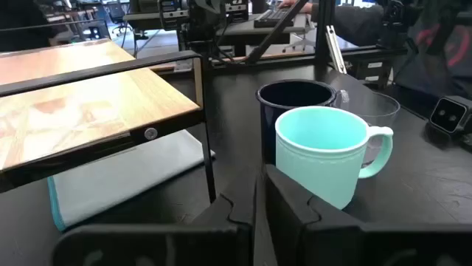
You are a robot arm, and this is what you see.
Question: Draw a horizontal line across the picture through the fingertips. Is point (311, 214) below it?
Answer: Yes.

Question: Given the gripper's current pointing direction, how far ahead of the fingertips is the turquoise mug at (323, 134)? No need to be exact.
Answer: Close to 13 centimetres.

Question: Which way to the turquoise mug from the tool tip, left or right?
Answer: Right, judging by the image.

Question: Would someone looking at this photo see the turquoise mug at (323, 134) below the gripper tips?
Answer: No.

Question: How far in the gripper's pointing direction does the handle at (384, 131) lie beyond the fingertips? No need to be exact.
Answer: Close to 12 centimetres.

